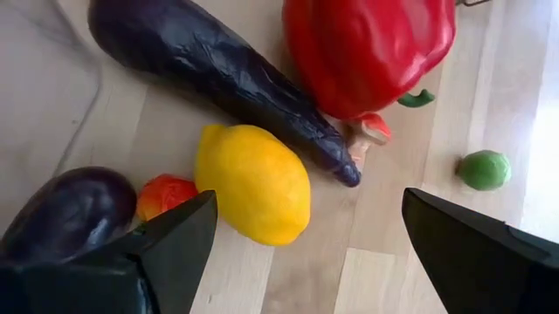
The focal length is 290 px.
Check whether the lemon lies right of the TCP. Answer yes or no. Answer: no
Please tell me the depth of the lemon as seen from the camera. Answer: 5.1 inches
